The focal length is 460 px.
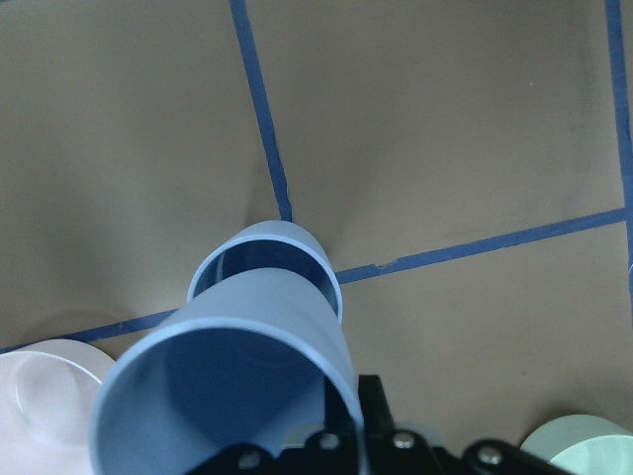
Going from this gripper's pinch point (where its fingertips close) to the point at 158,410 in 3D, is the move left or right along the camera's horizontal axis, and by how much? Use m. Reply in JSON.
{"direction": "left", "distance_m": 0.069}

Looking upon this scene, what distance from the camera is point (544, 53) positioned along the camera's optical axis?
1.004ft

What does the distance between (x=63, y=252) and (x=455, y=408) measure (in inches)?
12.47

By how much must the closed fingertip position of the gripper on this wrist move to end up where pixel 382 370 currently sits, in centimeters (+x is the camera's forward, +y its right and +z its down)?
(19.2, 3.5, 4.5)

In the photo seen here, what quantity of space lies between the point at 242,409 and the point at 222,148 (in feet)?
0.594

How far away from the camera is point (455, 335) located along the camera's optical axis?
347 mm

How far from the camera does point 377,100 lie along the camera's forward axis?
0.309 metres

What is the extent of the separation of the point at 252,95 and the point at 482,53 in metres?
0.156

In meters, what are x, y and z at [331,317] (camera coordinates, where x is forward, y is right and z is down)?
(0.196, 0.004, 0.036)

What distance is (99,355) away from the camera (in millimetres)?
321

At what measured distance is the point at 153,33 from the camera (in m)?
0.296

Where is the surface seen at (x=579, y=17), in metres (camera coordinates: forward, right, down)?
(0.302, 0.171, -0.144)

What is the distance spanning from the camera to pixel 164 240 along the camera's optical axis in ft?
1.068

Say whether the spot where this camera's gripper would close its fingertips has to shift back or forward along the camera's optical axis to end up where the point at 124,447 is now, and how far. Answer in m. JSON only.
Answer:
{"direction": "back", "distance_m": 0.021}

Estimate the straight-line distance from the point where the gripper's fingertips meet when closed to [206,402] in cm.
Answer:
6.5

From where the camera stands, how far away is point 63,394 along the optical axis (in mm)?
347

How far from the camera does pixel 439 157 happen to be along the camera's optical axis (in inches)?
12.55

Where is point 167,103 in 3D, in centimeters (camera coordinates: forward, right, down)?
(30.6, -10.4, -8.8)

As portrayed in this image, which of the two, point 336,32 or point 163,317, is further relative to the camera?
point 163,317

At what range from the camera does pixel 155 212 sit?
12.64 inches

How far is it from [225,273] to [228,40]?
152 millimetres

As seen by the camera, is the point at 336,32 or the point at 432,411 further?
the point at 432,411

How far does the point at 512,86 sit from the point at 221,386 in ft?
0.869

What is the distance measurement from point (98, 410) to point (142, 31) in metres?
0.252

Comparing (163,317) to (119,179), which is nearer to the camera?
(119,179)
